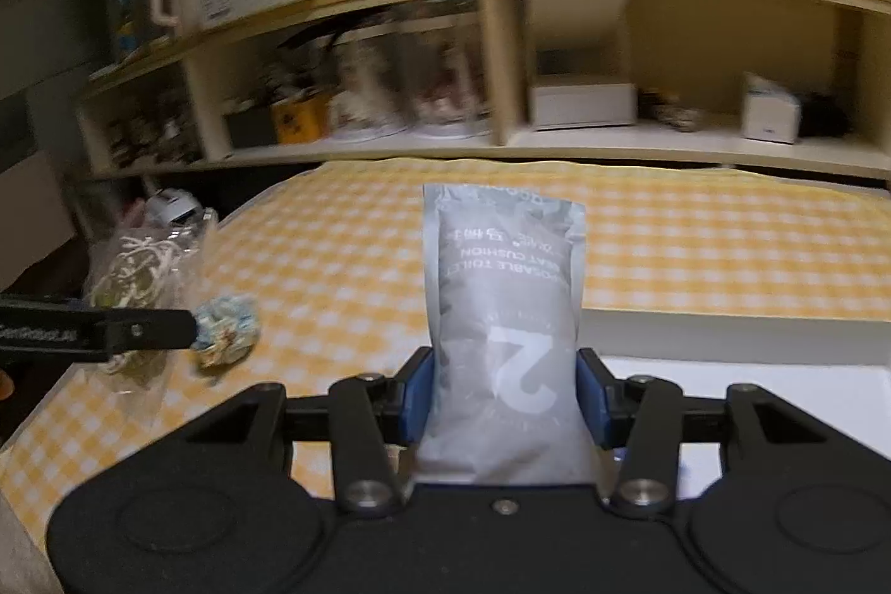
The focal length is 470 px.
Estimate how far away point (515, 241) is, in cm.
14.4
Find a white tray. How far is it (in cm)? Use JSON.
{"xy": [879, 372], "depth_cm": 32.0}
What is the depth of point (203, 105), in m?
0.852
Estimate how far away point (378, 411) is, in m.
0.093
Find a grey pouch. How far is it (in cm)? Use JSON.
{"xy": [506, 328], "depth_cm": 12.4}
